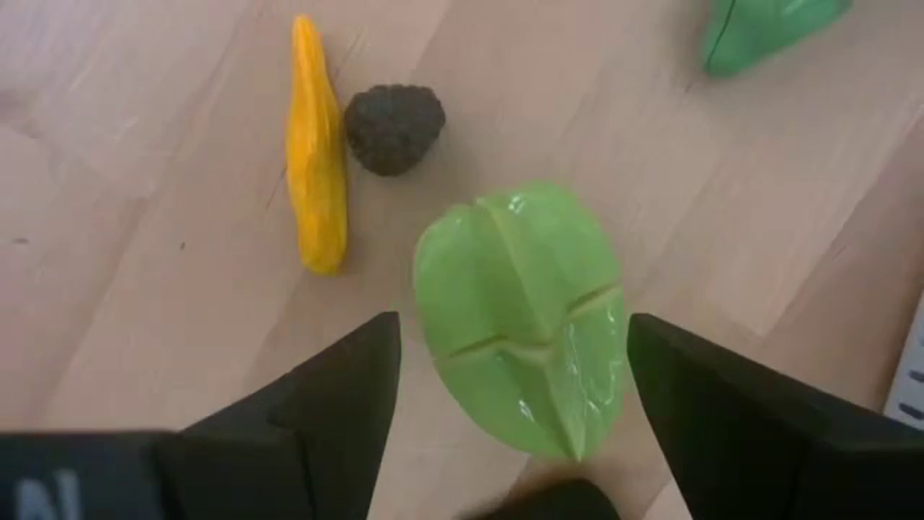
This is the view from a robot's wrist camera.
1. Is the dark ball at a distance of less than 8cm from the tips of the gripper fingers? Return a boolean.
True
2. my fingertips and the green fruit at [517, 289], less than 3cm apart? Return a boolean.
True
